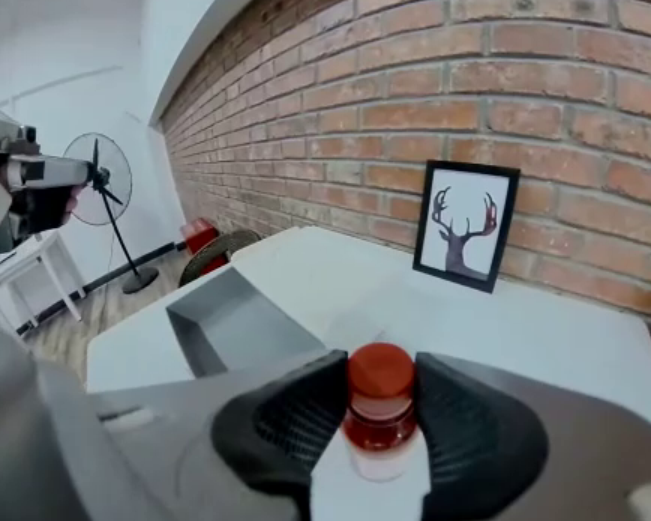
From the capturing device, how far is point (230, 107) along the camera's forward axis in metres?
0.781

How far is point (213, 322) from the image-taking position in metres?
0.367

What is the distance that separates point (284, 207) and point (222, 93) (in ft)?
1.917

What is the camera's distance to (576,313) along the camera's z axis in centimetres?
21.6

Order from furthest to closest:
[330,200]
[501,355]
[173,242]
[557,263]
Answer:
[173,242]
[330,200]
[557,263]
[501,355]

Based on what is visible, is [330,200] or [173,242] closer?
[330,200]

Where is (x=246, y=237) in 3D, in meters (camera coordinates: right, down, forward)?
(-0.326, -0.089, 0.941)

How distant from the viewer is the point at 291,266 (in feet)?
1.182

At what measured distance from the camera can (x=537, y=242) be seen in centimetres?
25.7

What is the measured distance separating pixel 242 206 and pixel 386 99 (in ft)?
2.762

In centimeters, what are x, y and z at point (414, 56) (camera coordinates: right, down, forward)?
(12.9, -34.0, 26.8)

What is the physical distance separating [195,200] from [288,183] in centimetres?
143.5

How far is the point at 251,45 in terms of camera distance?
0.551m

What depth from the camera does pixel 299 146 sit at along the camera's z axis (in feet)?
1.885

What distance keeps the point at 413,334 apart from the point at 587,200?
324mm

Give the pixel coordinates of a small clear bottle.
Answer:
(381,418)

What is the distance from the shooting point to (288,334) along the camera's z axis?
0.325 meters

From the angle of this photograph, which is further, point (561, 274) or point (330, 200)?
point (330, 200)
